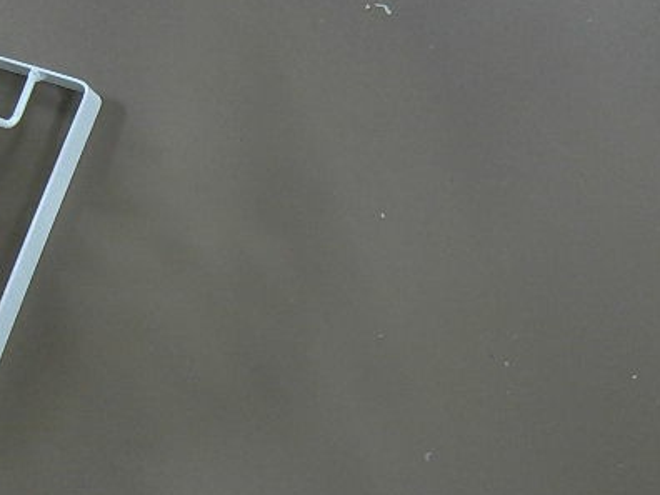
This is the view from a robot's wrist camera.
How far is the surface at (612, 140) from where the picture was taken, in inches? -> Approximately 12.3 inches
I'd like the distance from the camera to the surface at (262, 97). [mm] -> Approximately 329 millimetres
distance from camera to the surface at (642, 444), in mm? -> Approximately 289 millimetres
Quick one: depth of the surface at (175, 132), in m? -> Approximately 0.330 metres
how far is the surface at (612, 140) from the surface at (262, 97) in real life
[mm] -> Approximately 146 millimetres
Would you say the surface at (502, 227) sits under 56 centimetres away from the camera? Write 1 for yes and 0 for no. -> 1
